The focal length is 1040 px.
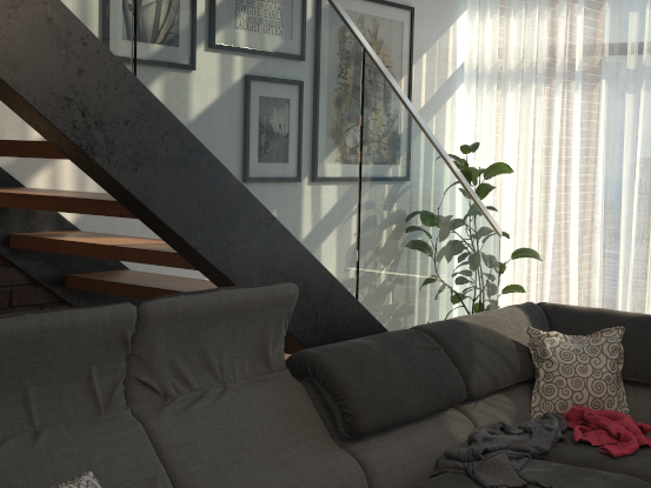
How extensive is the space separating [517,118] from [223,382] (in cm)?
355

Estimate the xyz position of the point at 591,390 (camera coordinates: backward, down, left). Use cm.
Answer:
(-388, 55, -100)

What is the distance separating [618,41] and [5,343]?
4.32 m

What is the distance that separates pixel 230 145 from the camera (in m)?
3.21

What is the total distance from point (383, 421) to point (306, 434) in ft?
0.87

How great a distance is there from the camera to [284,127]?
3.40 meters

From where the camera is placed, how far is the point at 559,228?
5953 mm

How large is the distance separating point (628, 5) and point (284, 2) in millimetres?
3054

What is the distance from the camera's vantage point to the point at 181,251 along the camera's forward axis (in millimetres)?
3116

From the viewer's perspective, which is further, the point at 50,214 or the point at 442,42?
the point at 442,42

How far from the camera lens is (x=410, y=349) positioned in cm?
353

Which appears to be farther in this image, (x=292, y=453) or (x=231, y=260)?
(x=231, y=260)

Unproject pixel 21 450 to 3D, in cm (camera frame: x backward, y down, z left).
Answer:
(-245, 48, 70)

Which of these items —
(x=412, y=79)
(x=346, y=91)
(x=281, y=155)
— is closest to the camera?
(x=281, y=155)

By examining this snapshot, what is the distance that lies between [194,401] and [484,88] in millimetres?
3815

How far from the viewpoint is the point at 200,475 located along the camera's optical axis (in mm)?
2730

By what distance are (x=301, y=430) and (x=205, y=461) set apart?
40 cm

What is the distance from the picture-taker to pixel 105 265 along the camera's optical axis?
4337 millimetres

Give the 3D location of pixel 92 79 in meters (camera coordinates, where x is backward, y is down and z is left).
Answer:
(-2.73, -0.43, 0.60)

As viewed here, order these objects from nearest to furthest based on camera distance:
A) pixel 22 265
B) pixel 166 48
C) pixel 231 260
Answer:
pixel 166 48, pixel 231 260, pixel 22 265

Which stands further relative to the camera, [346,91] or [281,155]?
[346,91]

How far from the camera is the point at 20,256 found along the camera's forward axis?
4019 mm

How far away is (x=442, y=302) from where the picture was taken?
13.9 feet
